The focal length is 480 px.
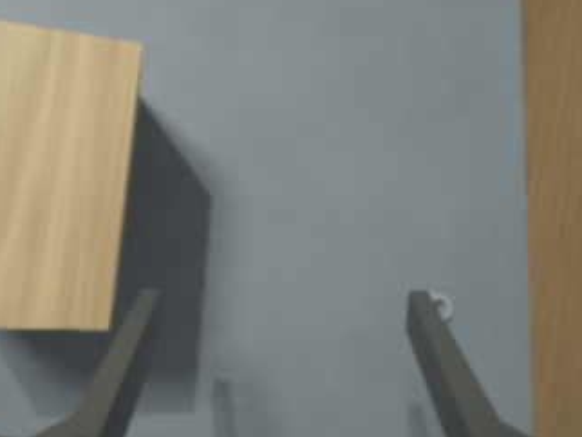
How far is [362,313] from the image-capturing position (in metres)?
0.25

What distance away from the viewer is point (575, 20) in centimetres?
140.9

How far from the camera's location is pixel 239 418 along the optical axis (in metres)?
0.23

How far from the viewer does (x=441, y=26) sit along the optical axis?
0.27 m

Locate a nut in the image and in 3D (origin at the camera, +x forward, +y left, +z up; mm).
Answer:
[441, 304], at (262, -78, -42)

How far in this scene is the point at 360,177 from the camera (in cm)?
25.0

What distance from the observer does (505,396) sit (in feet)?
0.91

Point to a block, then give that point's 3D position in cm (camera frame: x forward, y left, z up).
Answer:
[13,179], at (14.0, 8.3, 1.2)

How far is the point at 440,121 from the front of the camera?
0.871 feet

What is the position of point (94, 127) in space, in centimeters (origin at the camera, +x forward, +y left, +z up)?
(14.6, 6.2, 2.9)

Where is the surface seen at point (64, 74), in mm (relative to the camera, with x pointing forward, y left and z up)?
(143, 71, 46)

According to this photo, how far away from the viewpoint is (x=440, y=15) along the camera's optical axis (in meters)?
0.27
